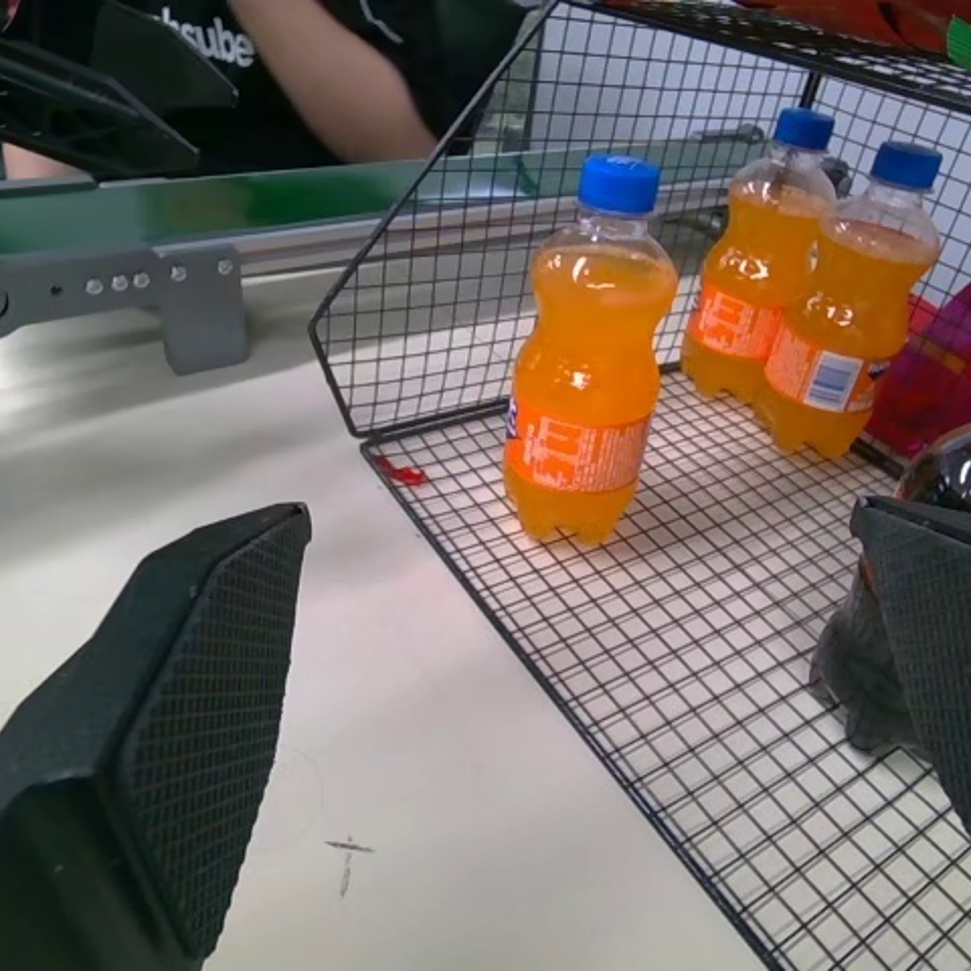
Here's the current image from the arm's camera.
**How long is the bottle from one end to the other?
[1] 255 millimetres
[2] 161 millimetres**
2

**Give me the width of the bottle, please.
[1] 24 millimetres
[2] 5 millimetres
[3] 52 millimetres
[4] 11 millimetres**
3

